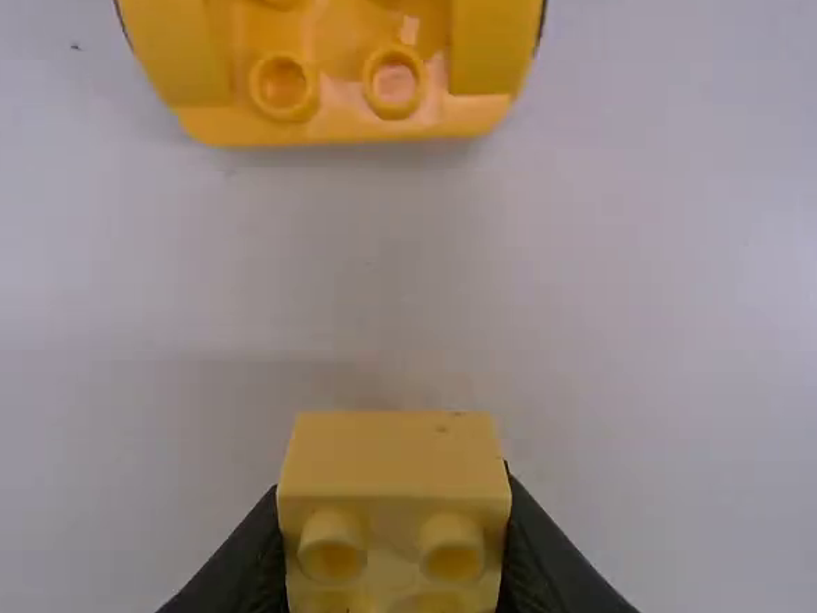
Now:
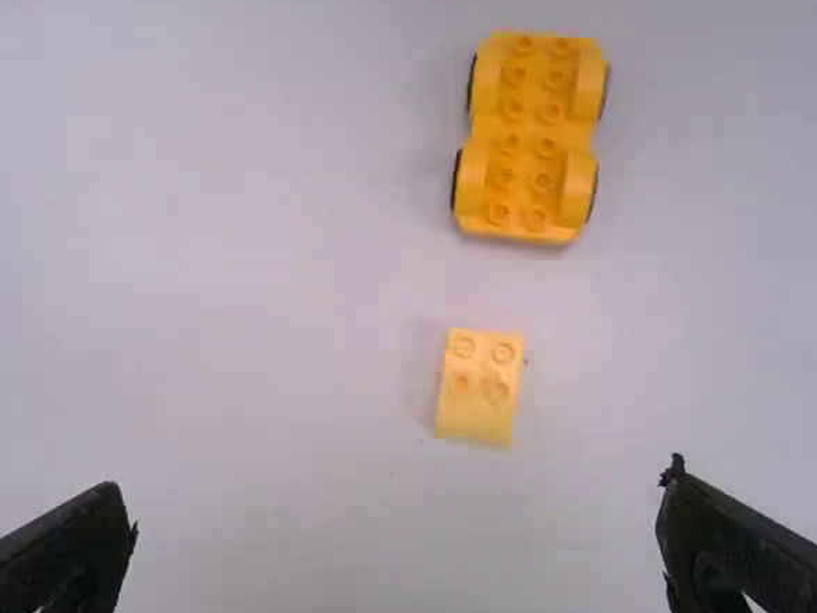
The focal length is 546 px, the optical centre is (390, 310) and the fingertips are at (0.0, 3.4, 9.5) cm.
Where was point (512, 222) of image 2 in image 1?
[327, 104]
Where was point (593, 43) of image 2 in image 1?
out of view
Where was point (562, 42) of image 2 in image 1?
out of view
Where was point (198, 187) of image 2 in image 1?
out of view
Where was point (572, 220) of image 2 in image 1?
[496, 68]
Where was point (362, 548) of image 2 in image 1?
out of view
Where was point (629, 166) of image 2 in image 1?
out of view
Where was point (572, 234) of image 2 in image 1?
[501, 107]
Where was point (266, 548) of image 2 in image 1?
out of view
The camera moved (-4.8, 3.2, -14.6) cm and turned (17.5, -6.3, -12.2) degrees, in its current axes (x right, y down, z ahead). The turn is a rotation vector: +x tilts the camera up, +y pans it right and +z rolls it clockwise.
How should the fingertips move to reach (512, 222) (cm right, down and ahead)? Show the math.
Match in image 1: (327, 104)
Lens distortion: small
Without the rotation = (327, 104) rotated by (-17.5, 6.3, 12.2) degrees = (414, 277)
Parallax in x = 414 − 512 = -98 px
Pixels from centre = 414 − 390 = 24 px
Depth = (focal length × move right − pixels from centre × move ahead) ÷ parallax = (546 × (-4.8) − 24 × (-14.6)) ÷ (-98) = (-2620.8 − (-350.4)) ÷ (-98) = -2270.4 ÷ (-98) = 23.2 cm
Right of the camera = (x − centre x) × depth ÷ focal length = (512 − 390) × 23.2 ÷ 546 = 5.2 cm
Down from the camera = (y − centre y) × depth ÷ focal length = (222 − 310) × 23.2 ÷ 546 = -3.7 cm
From the fingertips = (right, down, depth) − fingertips = (5.2, -3.7, 23.2) − (0.0, 3.4, 9.5) = (5.2, -7.1, 13.7) cm
Between the fingers? no
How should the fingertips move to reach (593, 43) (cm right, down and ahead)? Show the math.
Match in image 1: out of view, so can't triangulate
Depth ≈ 23.7 cm
Right of the camera = (x − centre x) × depth ÷ focal length = (593 − 390) × 23.7 ÷ 546 = 8.8 cm
Down from the camera = (y − centre y) × depth ÷ focal length = (43 − 310) × 23.7 ÷ 546 = -11.6 cm
From the fingertips = (right, down, depth) − fingertips = (8.8, -11.6, 23.7) − (0.0, 3.4, 9.5) = (8.8, -15.0, 14.2) cm
Between the fingers? no
